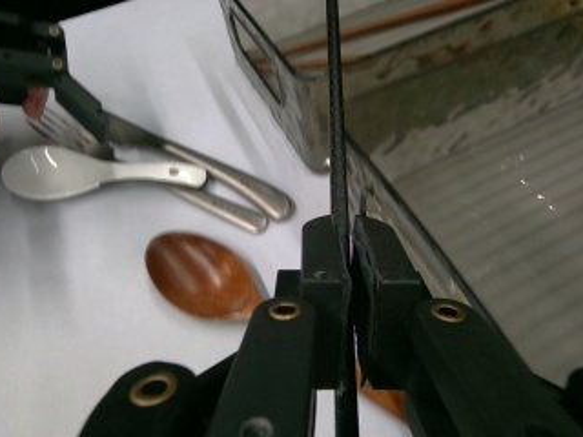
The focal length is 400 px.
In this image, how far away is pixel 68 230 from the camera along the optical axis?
0.856 ft

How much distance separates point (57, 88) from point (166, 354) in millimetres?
165

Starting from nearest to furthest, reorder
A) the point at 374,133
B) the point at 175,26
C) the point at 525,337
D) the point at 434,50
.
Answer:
1. the point at 525,337
2. the point at 434,50
3. the point at 374,133
4. the point at 175,26

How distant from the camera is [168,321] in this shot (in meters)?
0.217

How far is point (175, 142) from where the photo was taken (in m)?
0.283

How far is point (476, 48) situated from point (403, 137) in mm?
62

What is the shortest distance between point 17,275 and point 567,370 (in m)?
0.304

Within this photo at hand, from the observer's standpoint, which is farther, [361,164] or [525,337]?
[525,337]

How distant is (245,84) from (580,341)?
0.905ft

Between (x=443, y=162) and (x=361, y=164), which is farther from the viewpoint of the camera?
(x=443, y=162)

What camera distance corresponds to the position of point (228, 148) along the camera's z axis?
282 millimetres

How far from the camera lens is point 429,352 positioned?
2.38 inches

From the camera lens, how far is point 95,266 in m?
0.242

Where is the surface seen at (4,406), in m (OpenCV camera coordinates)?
(-0.145, 0.095, 0.204)

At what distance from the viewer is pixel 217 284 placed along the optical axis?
0.207 m

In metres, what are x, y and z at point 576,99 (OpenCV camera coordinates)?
(0.195, -0.082, 0.263)

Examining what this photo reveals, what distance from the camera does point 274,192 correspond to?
246mm
